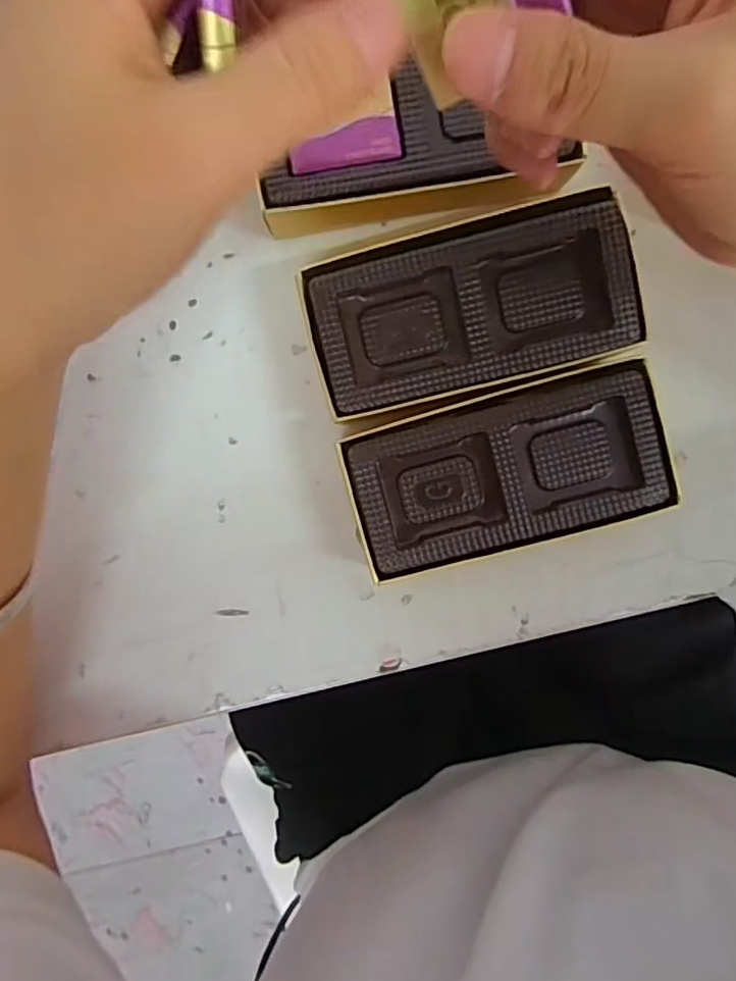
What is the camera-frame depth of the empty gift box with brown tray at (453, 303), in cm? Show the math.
Edge pixels: (313, 348), (636, 269)
Physical size parallel to the image plane ~ 12.3 cm
Apparent size = sqrt((636 - 313)**2 + (348 - 269)**2) = 333 px
Focal length ~ 630 px
Distance = focal length * physical size / apparent size = 630 * 12.3 / 333 = 23.3 cm
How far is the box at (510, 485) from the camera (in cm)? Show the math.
Edge pixels: (355, 513), (664, 429)
Physical size parallel to the image plane ~ 12.1 cm
Apparent size = sqrt((664 - 355)**2 + (513 - 429)**2) = 320 px
Distance = focal length * physical size / apparent size = 630 * 12.1 / 320 = 23.8 cm
